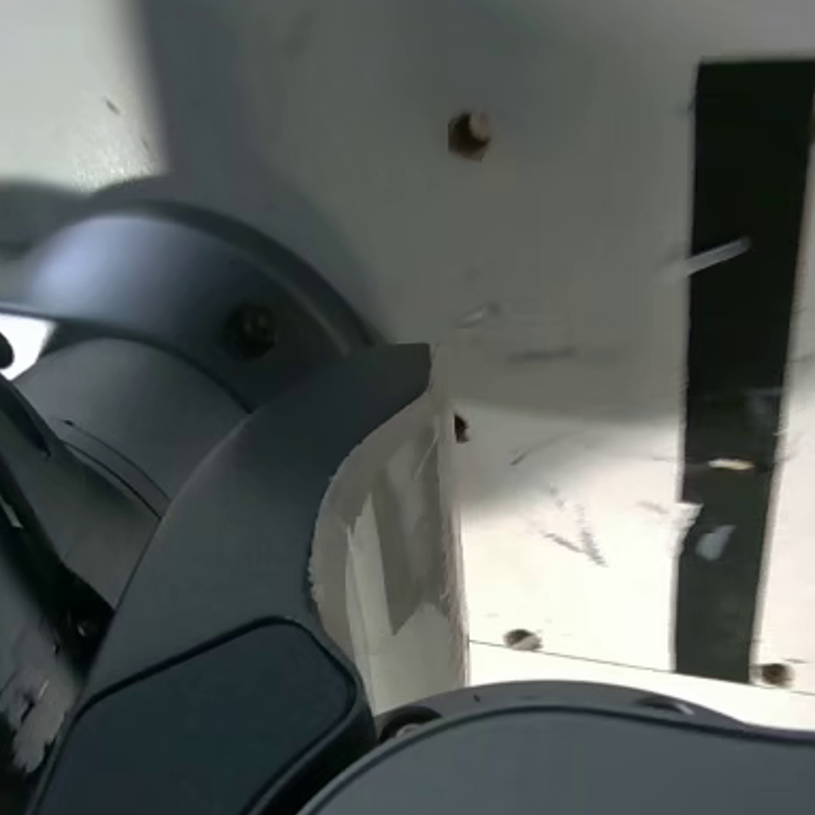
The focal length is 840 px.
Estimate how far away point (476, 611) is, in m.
0.23
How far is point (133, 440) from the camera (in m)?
0.16
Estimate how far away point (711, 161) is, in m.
0.15
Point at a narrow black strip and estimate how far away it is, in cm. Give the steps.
Position in the image: (747, 346)
Edges: (686, 359), (786, 371)
Apparent size = sqrt((786 - 686)^2 + (371 - 359)^2) = 101 px
True size ≈ 1.9 cm
Distance = focal length * true size / apparent size = 840 * 1.9 / 101 = 15.8 cm
